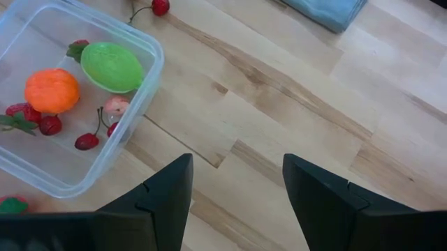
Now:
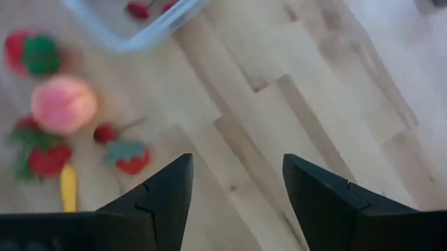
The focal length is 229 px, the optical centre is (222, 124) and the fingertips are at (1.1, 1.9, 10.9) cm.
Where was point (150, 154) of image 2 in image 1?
out of view
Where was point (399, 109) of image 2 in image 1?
[347, 127]
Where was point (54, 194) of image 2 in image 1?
out of view
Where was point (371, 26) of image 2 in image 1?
[292, 72]
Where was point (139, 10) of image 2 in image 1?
[87, 143]
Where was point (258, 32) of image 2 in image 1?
[198, 114]
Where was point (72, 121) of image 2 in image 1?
out of view
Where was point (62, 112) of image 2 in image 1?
out of view
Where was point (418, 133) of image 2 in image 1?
[374, 141]
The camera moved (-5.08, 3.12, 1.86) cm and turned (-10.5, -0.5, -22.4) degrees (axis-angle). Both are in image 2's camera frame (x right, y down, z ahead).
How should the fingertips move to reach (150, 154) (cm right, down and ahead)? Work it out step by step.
Same point in image 1: out of view, so can't triangulate
Depth by eye ≈ 24.6 cm
Right of the camera = (x − centre x) × depth ÷ focal length = (150 − 222) × 24.6 ÷ 229 = -7.7 cm
Down from the camera = (y − centre y) × depth ÷ focal length = (154 − 124) × 24.6 ÷ 229 = 3.2 cm
From the fingertips = (right, down, depth) − fingertips = (-7.7, 3.2, 24.6) − (1.1, 1.9, 10.9) = (-8.8, 1.3, 13.7) cm
If I closed now, would that point be between the fingertips? no
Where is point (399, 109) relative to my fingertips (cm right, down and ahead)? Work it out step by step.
Same point in image 1: (347, 127)
Lens distortion: small
Without the rotation = (347, 127) rotated by (10.5, 0.5, 22.4) degrees = (346, 134)
Disparity in x = 346 − 399 = -53 px
Pixels from centre = 346 − 222 = 124 px
Depth = (focal length × move right − pixels from centre × move ahead) ÷ disparity = (229 × (-5.08) − 124 × 1.86) ÷ (-53) = (-1163.32 − 230.64) ÷ (-53) = -1393.96 ÷ (-53) = 26.3 cm
Right of the camera ≈ 20.7 cm
Down from the camera ≈ -1.8 cm
From the fingertips = (right, down, depth) − fingertips = (20.7, -1.8, 26.3) − (1.1, 1.9, 10.9) = (19.6, -3.7, 15.4) cm
If I closed now, would that point be between the fingertips? no
